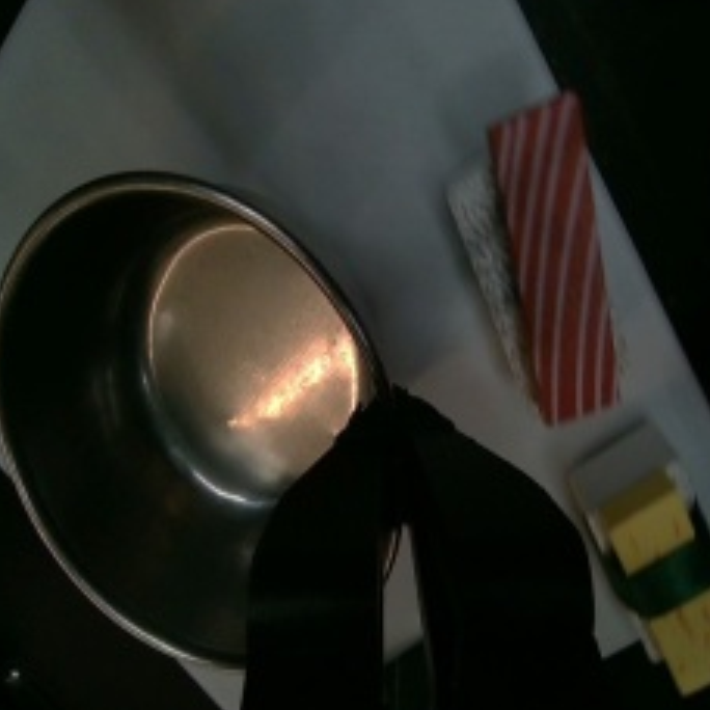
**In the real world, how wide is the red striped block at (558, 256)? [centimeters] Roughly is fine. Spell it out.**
Four centimetres

